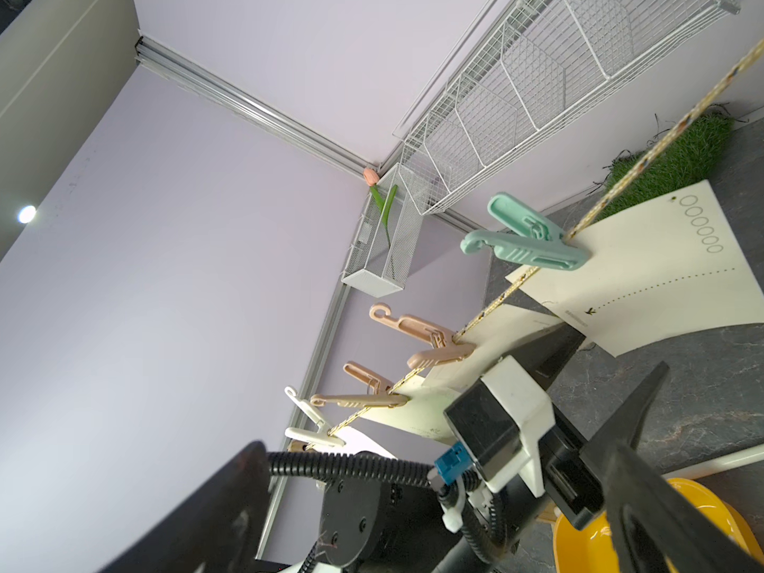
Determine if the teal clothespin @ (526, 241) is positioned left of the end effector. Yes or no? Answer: no
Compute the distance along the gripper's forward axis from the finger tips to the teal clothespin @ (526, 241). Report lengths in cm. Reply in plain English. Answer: The forward offset of the teal clothespin @ (526, 241) from the gripper's fingertips along the gripper's axis is 9.1 centimeters.
